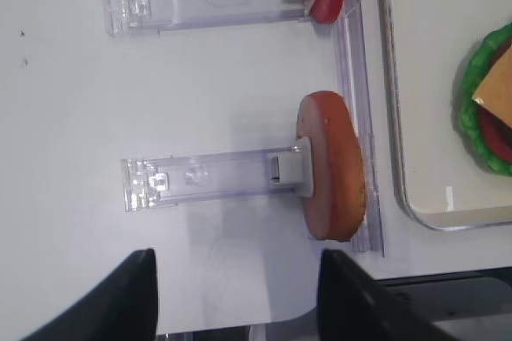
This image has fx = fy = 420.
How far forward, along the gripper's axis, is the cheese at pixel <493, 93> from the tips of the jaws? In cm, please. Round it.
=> 17 cm
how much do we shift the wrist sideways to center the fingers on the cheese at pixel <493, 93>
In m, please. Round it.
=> Right by 0.17 m
